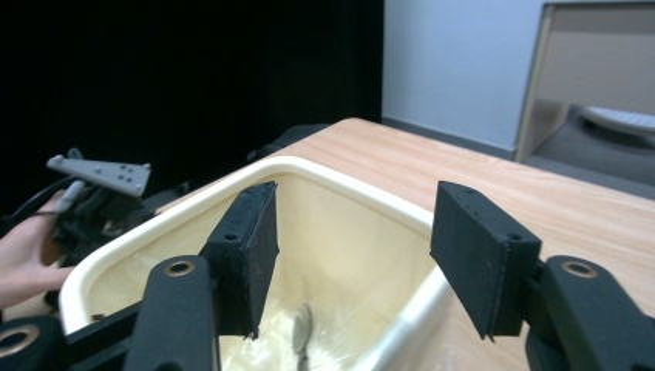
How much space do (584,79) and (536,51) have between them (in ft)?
0.629

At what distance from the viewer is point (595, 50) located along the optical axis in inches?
44.73

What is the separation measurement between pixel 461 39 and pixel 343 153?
114.3 cm

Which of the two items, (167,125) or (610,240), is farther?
(167,125)

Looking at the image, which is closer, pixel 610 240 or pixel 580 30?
pixel 610 240

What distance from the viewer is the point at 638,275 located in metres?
0.303

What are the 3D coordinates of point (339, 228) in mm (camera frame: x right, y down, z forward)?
(8, 30, 234)

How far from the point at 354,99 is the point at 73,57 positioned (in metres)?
1.124

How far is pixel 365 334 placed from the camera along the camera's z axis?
25.5 cm

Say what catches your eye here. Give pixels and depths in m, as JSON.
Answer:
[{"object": "tub", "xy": [340, 192], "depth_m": 0.217}, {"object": "fork", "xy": [302, 331], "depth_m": 0.286}]

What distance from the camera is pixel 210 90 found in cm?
135.7

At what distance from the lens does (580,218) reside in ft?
1.225

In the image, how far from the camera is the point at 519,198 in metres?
0.415

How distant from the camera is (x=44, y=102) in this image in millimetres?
1003

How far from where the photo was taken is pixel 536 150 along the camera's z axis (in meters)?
1.594

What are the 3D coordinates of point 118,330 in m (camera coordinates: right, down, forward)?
(-0.041, 0.028, 0.065)

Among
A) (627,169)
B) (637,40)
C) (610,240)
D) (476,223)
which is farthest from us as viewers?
(627,169)
